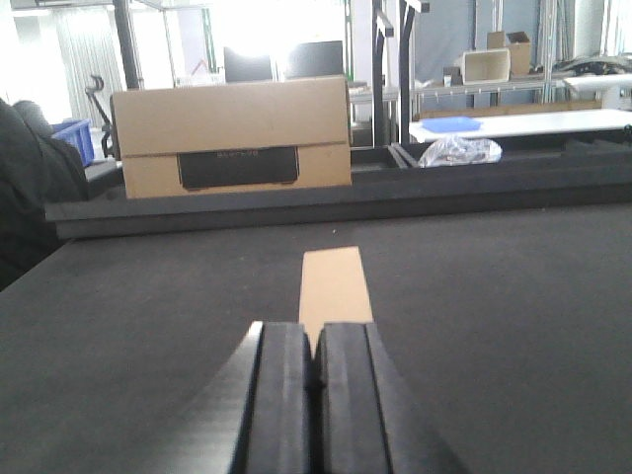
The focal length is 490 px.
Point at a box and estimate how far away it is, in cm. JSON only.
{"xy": [244, 135], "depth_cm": 97.5}
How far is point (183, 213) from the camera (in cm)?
99.7
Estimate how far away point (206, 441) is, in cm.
7.5
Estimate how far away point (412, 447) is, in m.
0.074
